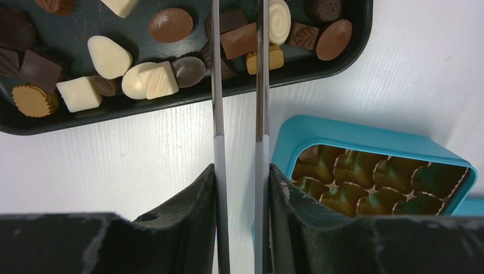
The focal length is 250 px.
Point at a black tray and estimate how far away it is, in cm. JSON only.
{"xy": [64, 32], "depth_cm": 20.5}
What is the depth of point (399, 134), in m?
0.262
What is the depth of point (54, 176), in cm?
26.5
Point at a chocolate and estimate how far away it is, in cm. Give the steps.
Pixel: (170, 25)
Endpoints: (148, 28), (192, 22)
Size in pixels = √((192 - 148)² + (28 - 22)²) = 44 px
True size ≈ 3.5 cm
Distance = focal length · true size / size in pixels = 250 · 3.5 / 44 = 19.9 cm
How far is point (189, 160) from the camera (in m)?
0.267
